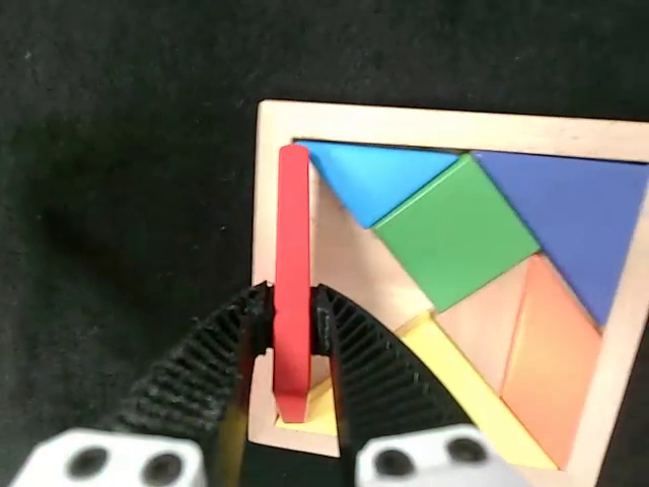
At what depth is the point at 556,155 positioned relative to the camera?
0.137 m

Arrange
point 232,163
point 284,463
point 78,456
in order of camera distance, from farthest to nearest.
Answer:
point 284,463 > point 232,163 > point 78,456

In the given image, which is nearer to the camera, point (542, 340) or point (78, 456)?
point (78, 456)

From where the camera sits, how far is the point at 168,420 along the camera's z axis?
84 mm

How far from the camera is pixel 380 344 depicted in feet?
0.350

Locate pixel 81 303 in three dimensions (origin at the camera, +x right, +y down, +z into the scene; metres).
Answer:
(-0.093, 0.026, 0.182)

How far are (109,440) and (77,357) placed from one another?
0.427 ft

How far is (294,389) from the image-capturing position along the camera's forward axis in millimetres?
120

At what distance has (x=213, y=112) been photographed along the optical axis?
154 millimetres

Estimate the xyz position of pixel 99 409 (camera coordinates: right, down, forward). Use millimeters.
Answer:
(-91, 72, 192)

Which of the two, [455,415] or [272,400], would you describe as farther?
[272,400]

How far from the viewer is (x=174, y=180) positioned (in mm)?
163

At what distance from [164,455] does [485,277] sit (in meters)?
0.108

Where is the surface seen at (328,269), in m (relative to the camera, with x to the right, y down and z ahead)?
(0.003, 0.011, 0.158)

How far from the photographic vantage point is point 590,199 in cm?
13.7

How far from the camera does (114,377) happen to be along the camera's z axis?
0.188 metres

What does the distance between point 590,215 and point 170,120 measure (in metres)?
0.137

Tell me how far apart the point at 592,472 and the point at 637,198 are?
0.096 m

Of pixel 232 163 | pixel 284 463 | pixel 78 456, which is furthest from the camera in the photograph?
pixel 284 463

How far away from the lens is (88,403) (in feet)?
0.635

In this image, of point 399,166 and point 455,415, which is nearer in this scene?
point 455,415

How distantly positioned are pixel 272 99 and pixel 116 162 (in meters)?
0.062

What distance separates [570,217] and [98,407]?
0.191 meters
